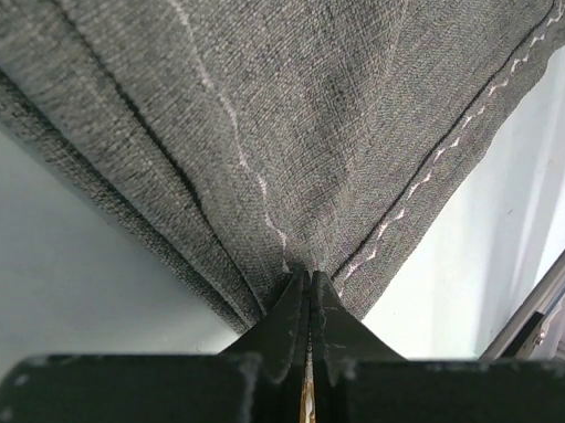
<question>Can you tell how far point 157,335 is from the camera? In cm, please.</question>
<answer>12.1 cm</answer>
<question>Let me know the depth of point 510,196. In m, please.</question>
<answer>0.289 m</answer>
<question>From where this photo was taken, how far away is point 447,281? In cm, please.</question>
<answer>26.5 cm</answer>
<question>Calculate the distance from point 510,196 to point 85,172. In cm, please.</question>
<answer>27.9 cm</answer>
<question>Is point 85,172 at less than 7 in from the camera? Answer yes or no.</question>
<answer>Yes</answer>
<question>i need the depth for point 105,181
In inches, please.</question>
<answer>3.7 in</answer>
